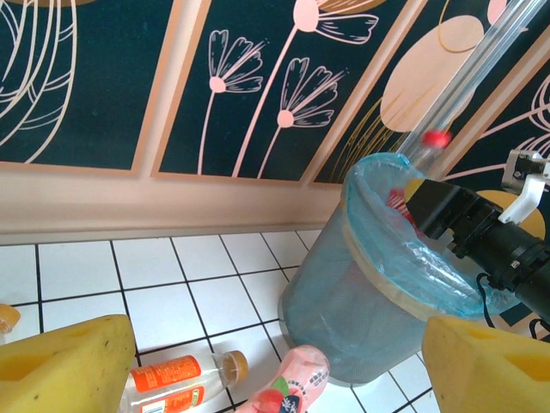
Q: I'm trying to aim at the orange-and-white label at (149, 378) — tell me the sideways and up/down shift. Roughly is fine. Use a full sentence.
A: The gripper is lined up with the orange-and-white label at (149, 378) once it moves 135 millimetres to the left and 253 millimetres down.
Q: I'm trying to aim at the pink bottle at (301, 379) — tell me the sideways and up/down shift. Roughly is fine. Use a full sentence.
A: The gripper is lined up with the pink bottle at (301, 379) once it moves 34 millimetres to the right and 325 millimetres down.
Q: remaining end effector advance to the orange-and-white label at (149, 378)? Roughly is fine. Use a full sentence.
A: The approach-axis offset between the TCP and the orange-and-white label at (149, 378) is 175 millimetres.
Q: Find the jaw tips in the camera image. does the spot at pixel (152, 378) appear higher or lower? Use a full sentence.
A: The spot at pixel (152, 378) is lower in the camera image.
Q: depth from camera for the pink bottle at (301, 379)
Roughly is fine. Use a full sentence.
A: The distance between the lens and the pink bottle at (301, 379) is 443 millimetres.
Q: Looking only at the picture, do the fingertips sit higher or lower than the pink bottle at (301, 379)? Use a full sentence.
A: In the picture, the fingertips appear higher than the pink bottle at (301, 379).
